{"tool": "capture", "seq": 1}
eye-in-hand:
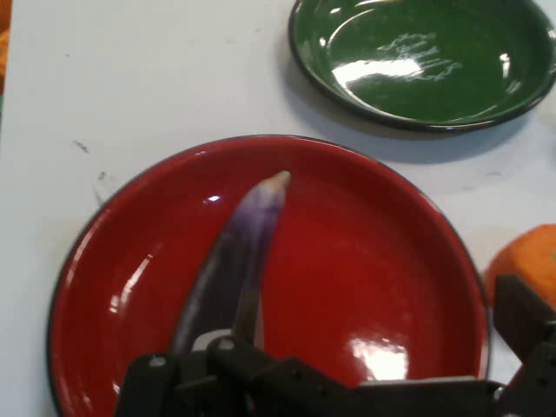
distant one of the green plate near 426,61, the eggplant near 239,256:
the green plate
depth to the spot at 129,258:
34.2 centimeters
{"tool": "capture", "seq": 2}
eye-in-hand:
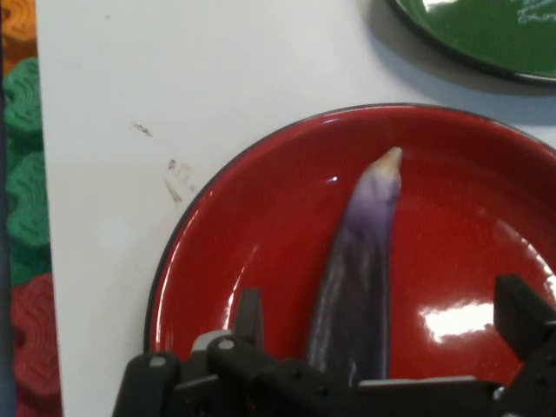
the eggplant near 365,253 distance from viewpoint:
25.4 centimeters
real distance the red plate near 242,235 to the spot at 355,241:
6.7 centimeters
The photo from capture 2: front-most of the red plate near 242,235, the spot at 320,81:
the red plate near 242,235
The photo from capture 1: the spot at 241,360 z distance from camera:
12.1 centimeters
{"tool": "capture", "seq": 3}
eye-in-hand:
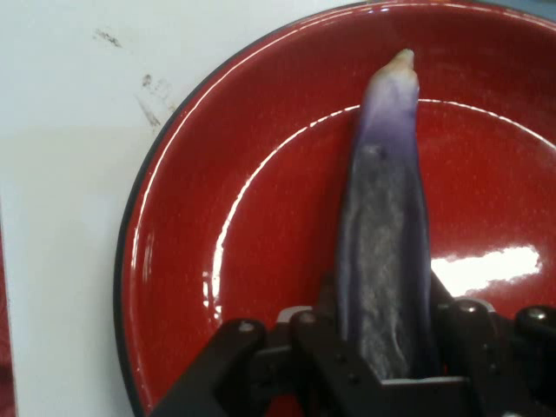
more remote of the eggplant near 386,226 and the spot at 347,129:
the spot at 347,129
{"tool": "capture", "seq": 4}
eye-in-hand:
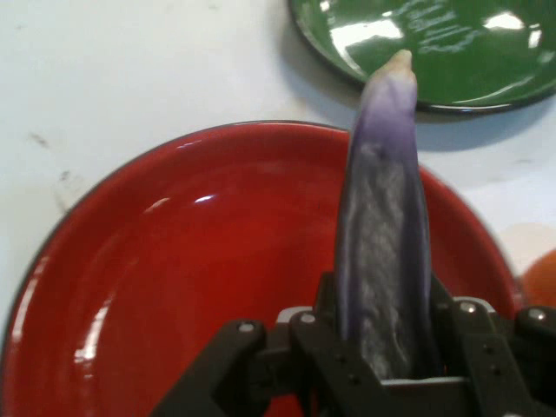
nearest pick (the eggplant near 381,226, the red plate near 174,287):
the eggplant
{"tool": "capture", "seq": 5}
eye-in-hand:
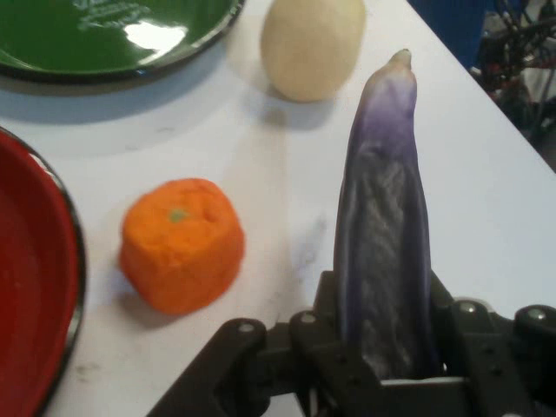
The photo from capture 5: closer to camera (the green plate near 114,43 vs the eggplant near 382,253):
the eggplant
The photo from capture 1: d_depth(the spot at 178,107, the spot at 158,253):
8.4 centimeters
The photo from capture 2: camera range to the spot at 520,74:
31.8 centimeters
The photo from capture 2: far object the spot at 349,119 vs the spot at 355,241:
the spot at 349,119
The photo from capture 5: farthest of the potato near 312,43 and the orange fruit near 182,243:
the potato
